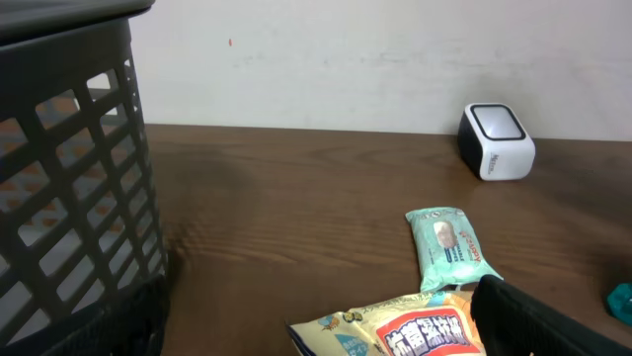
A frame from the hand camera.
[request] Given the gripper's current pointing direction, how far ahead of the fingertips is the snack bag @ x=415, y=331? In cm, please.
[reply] 11.3
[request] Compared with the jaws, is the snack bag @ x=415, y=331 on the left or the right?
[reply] right
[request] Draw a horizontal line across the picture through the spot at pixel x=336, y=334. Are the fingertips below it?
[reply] no
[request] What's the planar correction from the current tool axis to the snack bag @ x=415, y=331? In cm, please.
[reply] right by 8.2 and down by 16.1
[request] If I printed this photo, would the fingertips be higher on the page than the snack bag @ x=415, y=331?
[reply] yes
